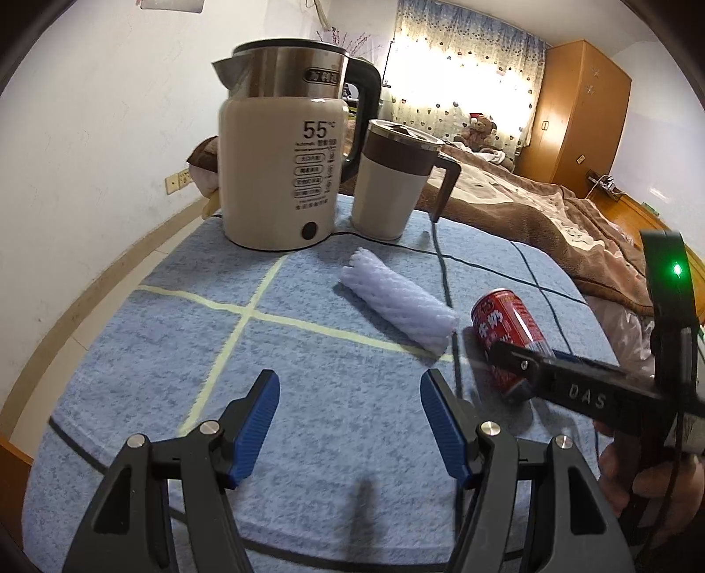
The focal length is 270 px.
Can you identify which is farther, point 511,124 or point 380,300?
point 511,124

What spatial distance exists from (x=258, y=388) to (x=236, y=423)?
23 mm

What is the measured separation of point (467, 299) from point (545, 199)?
173.2 cm

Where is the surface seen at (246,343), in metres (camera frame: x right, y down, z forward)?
(-0.072, 0.028, 0.181)

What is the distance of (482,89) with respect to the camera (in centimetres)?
171.7

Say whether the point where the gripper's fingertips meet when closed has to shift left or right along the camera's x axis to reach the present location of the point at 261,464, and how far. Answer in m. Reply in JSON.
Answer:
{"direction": "left", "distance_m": 0.047}

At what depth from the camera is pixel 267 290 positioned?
22.2 cm

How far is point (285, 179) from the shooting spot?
227 mm

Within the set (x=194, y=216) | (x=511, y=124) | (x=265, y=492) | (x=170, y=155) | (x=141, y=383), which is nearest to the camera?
(x=265, y=492)

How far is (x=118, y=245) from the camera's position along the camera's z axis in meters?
0.813

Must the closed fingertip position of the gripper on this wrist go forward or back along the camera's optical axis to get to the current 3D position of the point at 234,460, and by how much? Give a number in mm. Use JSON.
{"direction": "back", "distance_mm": 67}

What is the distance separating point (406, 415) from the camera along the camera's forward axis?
0.531ft

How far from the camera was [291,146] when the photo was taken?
206 millimetres

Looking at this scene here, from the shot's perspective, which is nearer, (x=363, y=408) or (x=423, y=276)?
(x=363, y=408)

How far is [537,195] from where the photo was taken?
4.423 ft

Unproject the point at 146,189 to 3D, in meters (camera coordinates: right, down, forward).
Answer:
(-0.885, -0.502, 0.870)

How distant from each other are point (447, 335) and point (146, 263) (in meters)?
1.281

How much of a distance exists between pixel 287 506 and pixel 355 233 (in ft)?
0.939

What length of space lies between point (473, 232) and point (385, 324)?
266 millimetres

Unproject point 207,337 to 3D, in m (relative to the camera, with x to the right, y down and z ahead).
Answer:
(-0.102, 0.025, 0.177)

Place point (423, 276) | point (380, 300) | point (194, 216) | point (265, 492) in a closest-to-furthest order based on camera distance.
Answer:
1. point (265, 492)
2. point (380, 300)
3. point (423, 276)
4. point (194, 216)

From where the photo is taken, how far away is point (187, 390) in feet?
0.474

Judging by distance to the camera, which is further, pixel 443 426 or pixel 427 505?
pixel 427 505

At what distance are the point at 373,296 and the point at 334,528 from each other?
0.558ft

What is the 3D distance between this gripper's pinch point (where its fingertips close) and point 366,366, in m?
0.057

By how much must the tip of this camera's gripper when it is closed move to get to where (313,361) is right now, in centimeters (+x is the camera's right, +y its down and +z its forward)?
(-2.4, 0.5, 5.0)

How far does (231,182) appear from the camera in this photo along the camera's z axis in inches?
9.14
